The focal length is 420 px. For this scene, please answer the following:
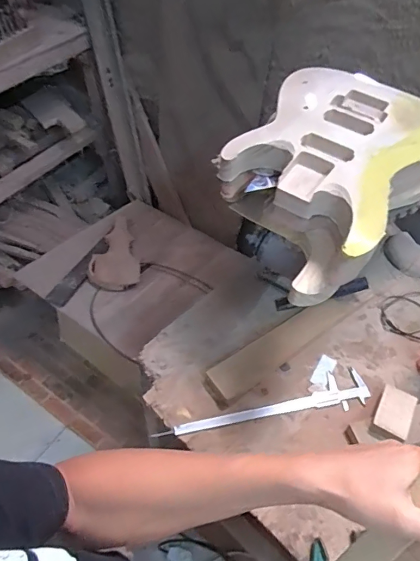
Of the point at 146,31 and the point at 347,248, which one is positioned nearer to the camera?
the point at 347,248

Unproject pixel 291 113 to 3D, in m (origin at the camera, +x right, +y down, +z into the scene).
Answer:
(0.140, -0.286, 0.726)

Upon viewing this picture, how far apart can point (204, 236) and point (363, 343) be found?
0.939 metres

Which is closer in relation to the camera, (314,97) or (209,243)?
(314,97)

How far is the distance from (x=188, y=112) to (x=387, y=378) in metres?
1.122

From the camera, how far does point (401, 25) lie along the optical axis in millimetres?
989

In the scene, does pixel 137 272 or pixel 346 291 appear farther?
pixel 137 272

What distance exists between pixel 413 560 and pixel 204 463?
186 mm

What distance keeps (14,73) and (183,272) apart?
78.6 cm

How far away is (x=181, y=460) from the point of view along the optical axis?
38.1 centimetres

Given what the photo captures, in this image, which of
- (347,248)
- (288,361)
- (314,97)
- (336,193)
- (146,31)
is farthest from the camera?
(146,31)

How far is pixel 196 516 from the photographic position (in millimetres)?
372

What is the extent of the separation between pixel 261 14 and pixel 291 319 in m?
0.820

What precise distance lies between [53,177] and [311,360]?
4.469ft

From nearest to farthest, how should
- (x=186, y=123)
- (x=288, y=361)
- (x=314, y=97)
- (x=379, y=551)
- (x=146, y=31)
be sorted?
(x=379, y=551), (x=314, y=97), (x=288, y=361), (x=146, y=31), (x=186, y=123)

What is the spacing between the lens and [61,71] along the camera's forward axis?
1.346m

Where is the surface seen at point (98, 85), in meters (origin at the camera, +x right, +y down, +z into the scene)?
(-0.404, -0.703, 1.534)

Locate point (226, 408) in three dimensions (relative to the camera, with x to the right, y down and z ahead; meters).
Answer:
(0.032, 0.245, 0.813)

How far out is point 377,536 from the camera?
357mm

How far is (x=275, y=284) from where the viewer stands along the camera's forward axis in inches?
39.89

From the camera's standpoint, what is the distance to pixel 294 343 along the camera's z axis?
0.890m

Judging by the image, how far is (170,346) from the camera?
0.894 m

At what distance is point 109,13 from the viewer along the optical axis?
1402 mm
